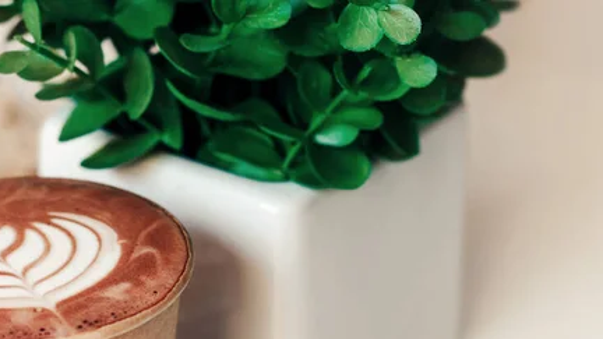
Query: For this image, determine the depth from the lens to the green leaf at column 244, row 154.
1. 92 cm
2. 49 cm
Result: 2.
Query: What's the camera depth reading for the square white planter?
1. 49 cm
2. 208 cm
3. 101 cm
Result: 1.
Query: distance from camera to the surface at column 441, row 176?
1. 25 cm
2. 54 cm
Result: 2.
